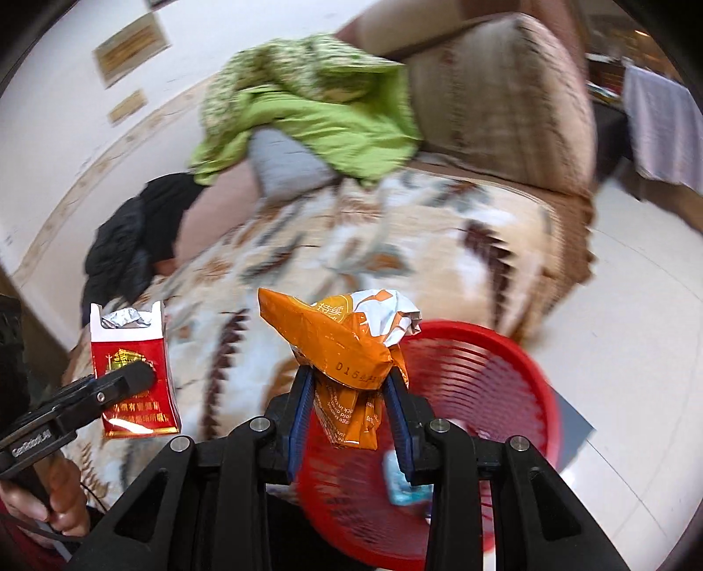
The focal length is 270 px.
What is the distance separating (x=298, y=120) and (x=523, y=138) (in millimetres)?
577

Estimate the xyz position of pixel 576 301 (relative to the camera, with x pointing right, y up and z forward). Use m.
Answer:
(0.701, 0.008, 0.602)

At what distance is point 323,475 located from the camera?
18.8 centimetres

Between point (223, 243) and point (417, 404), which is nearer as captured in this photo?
point (417, 404)

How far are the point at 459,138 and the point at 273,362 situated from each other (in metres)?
0.563

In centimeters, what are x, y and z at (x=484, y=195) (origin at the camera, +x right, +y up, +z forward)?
(22.6, 17.7, 37.3)

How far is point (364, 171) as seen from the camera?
587 mm

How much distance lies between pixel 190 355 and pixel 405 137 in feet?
2.239

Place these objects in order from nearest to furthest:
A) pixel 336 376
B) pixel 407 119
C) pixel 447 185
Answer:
pixel 336 376
pixel 447 185
pixel 407 119

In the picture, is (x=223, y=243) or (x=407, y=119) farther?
(x=223, y=243)

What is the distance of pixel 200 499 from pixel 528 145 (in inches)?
20.60

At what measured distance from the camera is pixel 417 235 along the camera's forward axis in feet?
1.178

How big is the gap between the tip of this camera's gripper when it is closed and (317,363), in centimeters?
3.1

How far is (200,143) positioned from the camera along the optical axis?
0.765 metres

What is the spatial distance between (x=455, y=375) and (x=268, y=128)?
82.6 centimetres

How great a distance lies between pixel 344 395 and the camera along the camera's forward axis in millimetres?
106

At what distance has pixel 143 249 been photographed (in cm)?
70.4

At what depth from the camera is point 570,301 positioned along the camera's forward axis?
2.002 feet

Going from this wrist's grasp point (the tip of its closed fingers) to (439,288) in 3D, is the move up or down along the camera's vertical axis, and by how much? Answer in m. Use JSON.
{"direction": "up", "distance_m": 0.053}

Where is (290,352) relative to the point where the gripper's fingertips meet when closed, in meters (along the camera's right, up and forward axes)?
(-0.063, -0.018, 0.166)

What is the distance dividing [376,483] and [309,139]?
76.8 centimetres

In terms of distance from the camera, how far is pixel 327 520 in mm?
147

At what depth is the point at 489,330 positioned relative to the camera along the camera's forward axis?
0.211 m

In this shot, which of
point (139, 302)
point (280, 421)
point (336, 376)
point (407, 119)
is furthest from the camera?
point (139, 302)

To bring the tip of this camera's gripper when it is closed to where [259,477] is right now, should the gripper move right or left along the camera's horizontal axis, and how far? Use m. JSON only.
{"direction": "left", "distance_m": 0.024}

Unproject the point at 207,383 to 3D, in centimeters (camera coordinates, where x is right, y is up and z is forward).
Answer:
(-17.8, -10.2, 30.3)
